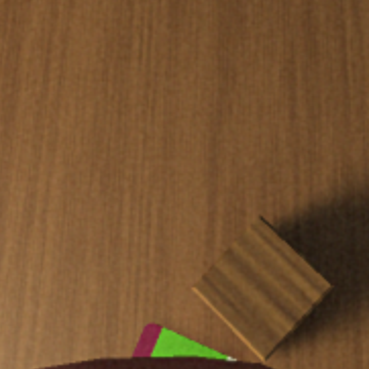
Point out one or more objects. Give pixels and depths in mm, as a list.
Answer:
- block [262,288]: 212 mm

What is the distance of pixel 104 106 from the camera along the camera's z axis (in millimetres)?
270

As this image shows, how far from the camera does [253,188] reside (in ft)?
0.83

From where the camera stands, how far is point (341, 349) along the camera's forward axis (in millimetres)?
236

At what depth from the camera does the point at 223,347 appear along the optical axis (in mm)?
243

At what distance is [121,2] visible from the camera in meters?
0.28

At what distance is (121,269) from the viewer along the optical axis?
0.26 m
